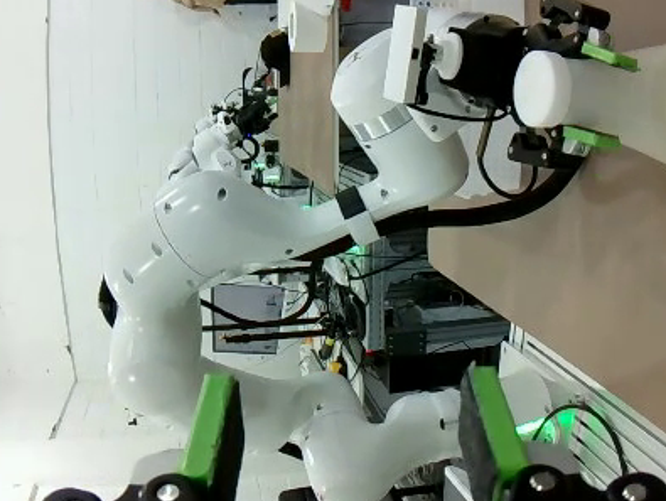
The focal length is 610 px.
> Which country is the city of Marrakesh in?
Marrakesh is in Morocco.
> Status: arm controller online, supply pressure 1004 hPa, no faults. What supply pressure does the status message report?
1004 hPa
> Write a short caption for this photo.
White robot arm in a lab
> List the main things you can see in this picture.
There is a white robot arm, grippers with green-tipped fingers, a white object, brown tabletops, black cables, a screen and a white wall.
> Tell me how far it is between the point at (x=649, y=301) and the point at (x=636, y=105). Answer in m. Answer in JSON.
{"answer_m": 0.20}
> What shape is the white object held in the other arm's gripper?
It is roughly cylindrical, with a rounded end.
